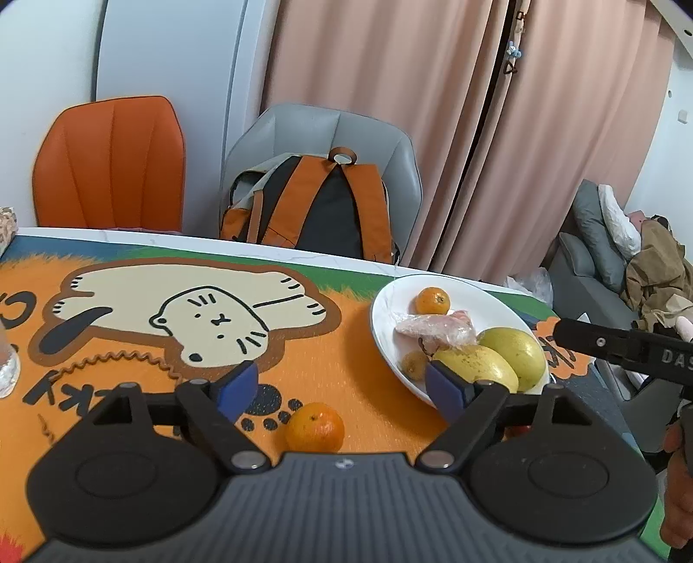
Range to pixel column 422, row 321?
11.8 inches
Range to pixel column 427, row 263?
67.1 inches
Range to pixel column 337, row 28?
39.9 inches
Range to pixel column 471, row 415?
3.1 inches
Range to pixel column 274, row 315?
12.9 inches
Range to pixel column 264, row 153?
27.2 inches
